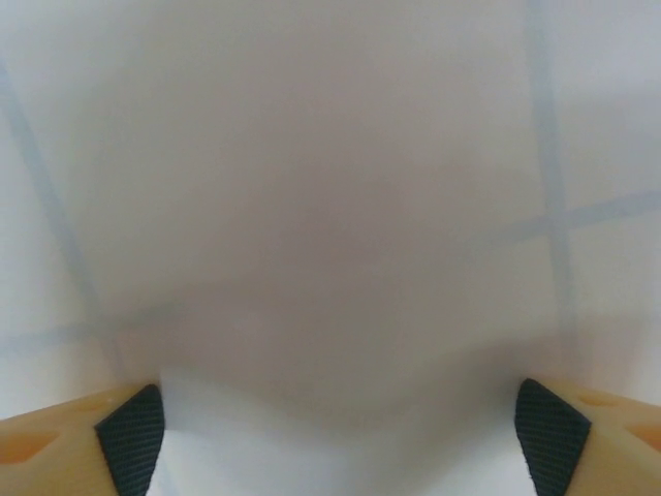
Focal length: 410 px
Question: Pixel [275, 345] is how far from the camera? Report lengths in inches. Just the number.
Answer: 3.6

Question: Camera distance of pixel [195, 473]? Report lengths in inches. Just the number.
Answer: 3.9

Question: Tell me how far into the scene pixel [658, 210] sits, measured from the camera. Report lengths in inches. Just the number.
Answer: 3.2

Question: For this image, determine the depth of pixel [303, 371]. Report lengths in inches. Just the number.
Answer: 3.6

